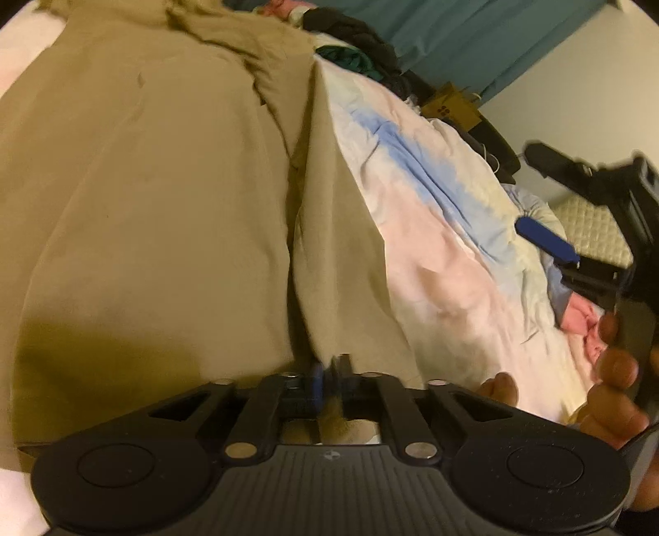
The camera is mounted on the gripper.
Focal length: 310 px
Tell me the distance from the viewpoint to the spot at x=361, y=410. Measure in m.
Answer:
0.104
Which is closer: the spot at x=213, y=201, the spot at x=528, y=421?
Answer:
spot at x=528, y=421
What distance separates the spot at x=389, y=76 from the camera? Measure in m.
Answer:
1.065
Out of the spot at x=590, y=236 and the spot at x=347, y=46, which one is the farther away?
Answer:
spot at x=590, y=236
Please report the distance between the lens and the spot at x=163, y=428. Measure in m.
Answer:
0.063
